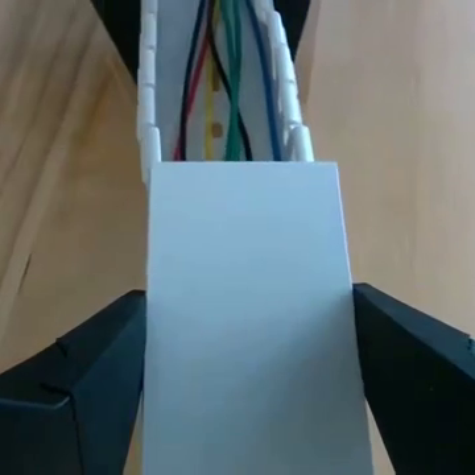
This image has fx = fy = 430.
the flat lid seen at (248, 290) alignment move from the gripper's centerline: 0.00 m left; 0.01 m up
